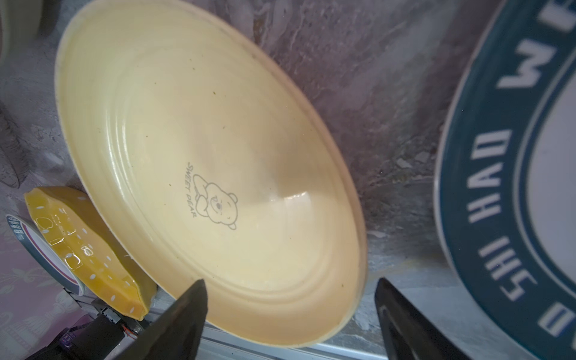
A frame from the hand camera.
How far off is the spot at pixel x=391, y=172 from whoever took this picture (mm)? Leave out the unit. 90
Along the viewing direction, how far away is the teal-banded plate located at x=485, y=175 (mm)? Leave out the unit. 67
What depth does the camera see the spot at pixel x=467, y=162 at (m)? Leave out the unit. 0.065
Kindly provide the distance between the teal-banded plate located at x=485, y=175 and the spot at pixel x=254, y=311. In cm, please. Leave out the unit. 16.7
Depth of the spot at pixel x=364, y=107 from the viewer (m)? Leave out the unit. 0.083
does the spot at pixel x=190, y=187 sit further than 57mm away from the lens yes
